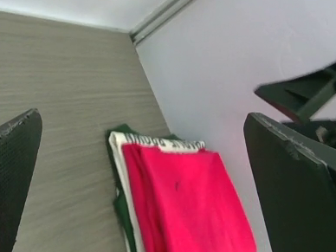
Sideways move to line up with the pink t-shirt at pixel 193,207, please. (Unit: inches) Should be 2.5 inches to the right.
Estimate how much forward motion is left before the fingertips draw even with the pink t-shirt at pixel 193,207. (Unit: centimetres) 9.4 centimetres from the fingertips.
